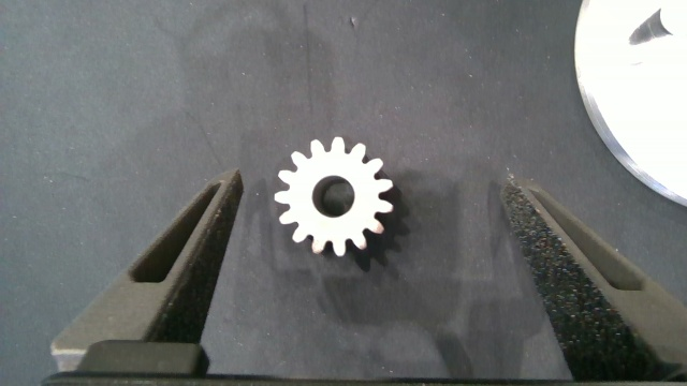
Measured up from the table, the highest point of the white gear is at 2.4 centimeters.
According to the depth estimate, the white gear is 12.5 centimeters from the camera.
